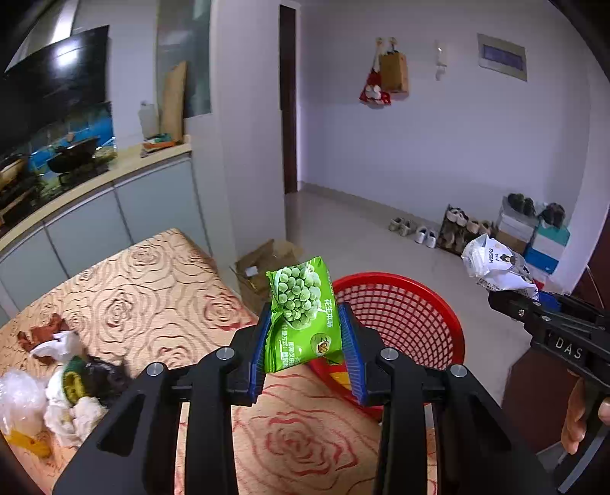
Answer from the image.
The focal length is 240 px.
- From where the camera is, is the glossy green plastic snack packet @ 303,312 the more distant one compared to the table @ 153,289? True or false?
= false
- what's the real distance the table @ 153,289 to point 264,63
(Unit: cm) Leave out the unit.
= 89.9
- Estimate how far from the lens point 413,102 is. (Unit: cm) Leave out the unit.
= 134.9
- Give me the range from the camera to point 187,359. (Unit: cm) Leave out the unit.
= 21.0
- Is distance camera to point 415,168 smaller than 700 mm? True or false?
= false
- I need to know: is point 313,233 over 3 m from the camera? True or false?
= false
